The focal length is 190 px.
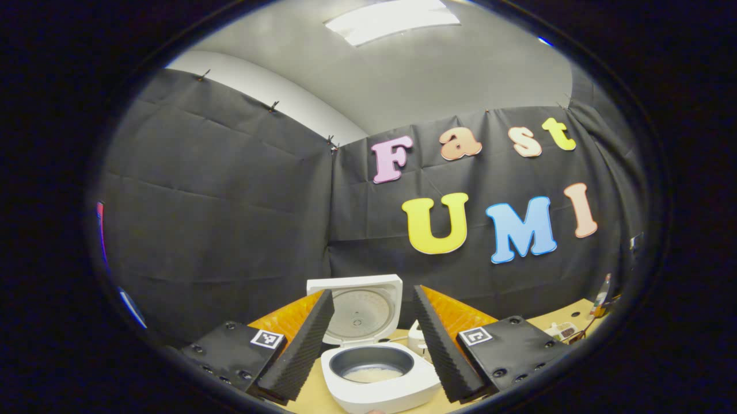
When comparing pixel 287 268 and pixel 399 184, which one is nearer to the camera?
pixel 287 268

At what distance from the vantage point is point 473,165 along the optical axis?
2.828ft

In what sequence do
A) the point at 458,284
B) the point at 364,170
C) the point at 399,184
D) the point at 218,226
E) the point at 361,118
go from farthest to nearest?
the point at 361,118
the point at 364,170
the point at 399,184
the point at 458,284
the point at 218,226

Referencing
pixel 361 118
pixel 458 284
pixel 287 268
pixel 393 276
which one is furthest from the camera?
pixel 361 118

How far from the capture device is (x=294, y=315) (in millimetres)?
95

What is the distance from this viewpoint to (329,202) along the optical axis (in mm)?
1365

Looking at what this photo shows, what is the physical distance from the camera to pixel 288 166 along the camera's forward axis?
42.28 inches

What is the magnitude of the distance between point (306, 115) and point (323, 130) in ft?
1.11

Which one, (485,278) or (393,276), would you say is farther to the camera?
(485,278)

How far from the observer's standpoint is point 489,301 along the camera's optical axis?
616 millimetres

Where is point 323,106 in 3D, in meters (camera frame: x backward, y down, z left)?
(-2.348, -1.788, 0.706)

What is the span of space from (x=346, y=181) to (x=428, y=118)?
2.13 meters

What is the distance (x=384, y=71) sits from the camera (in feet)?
5.62

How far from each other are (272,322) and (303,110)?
2588 mm

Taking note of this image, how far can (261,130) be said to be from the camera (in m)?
0.90

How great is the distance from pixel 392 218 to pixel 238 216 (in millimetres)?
828

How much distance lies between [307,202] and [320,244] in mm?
329

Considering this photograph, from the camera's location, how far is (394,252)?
96.8 centimetres

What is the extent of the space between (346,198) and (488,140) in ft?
3.37

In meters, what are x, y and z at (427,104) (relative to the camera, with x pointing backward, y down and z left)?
(-2.219, -1.744, -0.850)

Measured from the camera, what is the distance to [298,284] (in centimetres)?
92.9

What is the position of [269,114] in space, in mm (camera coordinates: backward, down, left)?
(-957, -730, 680)

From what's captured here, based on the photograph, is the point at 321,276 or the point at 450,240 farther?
the point at 321,276
